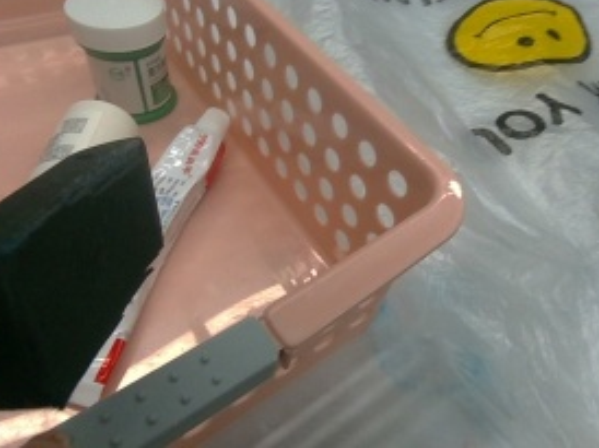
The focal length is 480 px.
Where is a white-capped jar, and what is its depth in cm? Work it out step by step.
Pixel: (114, 12)
Edge pixels: (91, 64), (164, 36)
Size in pixels = √((164 - 91)² + (64 - 36)²) = 78 px
Actual size ≈ 3.5 cm
Depth = focal length · actual size / size in pixels = 480 · 3.5 / 78 = 21.5 cm
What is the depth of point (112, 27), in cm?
19.9
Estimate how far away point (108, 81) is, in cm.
21.9
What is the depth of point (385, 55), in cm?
31.6
